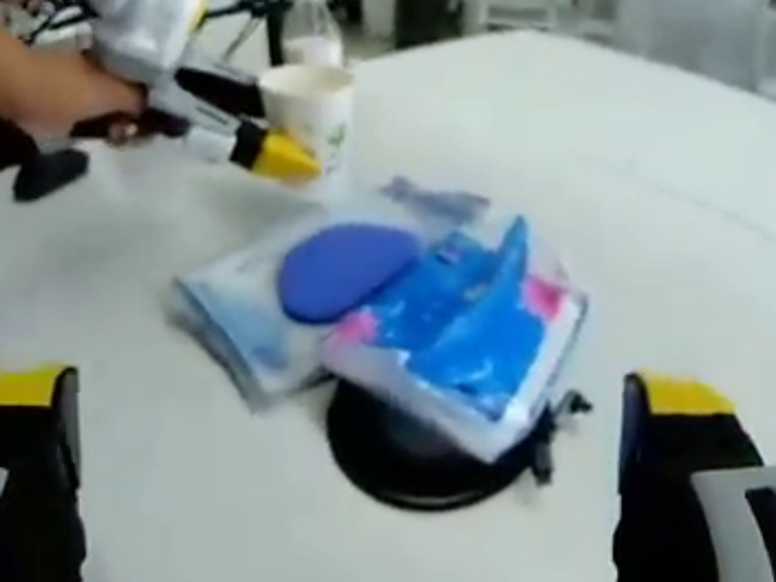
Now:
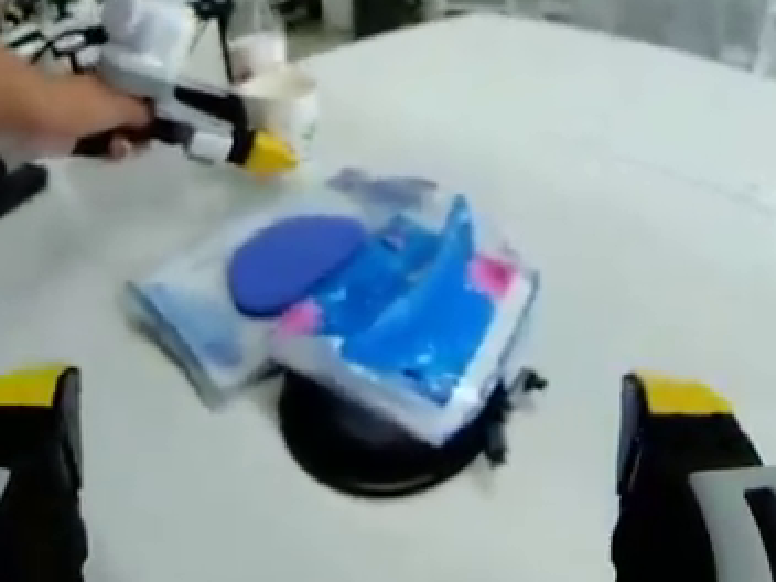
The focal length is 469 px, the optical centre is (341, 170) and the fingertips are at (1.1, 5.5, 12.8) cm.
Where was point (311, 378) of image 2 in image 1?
[365, 388]
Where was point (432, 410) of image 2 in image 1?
[486, 426]
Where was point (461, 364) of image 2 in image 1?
[514, 383]
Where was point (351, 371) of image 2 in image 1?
[408, 383]
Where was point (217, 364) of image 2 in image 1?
[264, 368]
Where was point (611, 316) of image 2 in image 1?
[652, 344]
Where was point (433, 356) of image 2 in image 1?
[488, 373]
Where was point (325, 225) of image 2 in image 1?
[379, 235]
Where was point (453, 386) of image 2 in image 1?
[505, 404]
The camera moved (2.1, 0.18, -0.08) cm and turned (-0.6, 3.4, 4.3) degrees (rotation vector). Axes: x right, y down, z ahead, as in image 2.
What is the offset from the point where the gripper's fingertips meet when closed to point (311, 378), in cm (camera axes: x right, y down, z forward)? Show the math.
Match in image 1: (365, 388)
Lens distortion: too large to triangulate
Depth by eye ≈ 19.7 cm
Right of the camera ≈ -1.4 cm
Down from the camera ≈ 9.4 cm
From the fingertips = (right, down, depth) - fingertips = (-1.4, 9.4, 19.7) - (1.1, 5.5, 12.8) = (-2.5, 3.9, 6.9) cm
Would closing now pinch that exact spot? no
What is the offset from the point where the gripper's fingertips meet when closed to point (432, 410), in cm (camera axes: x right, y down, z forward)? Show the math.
Match in image 1: (486, 426)
Lens distortion: too large to triangulate
Depth by eye ≈ 17.3 cm
Right of the camera ≈ 3.7 cm
Down from the camera ≈ 9.9 cm
From the fingertips = (right, down, depth) - fingertips = (3.7, 9.9, 17.3) - (1.1, 5.5, 12.8) = (2.6, 4.4, 4.5) cm
Would closing now pinch that exact spot? no
